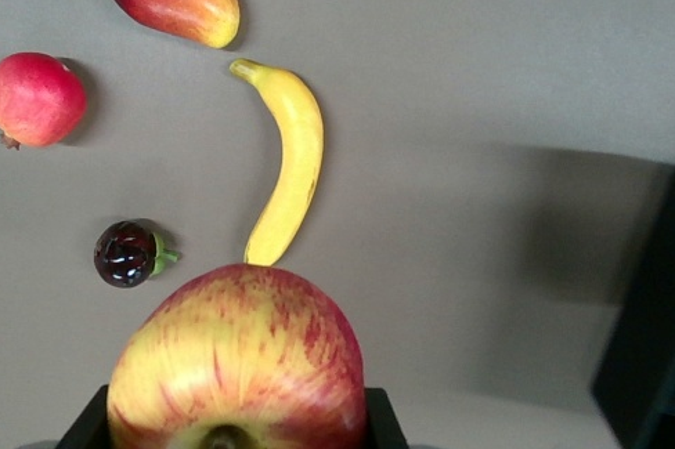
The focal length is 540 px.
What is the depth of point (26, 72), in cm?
43.2
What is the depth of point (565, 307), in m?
0.521
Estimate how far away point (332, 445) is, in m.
0.128
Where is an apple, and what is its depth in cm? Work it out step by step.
Position in the image: (238, 404)
Endpoints: (108, 406), (364, 406)
Size in pixels = 364 − 108 = 256 px
Physical size ≈ 6.4 cm
Distance from the camera = focal length × physical size / size in pixels = 540 × 6.4 / 256 = 13.5 cm
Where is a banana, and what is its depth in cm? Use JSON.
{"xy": [288, 97], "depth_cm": 45.0}
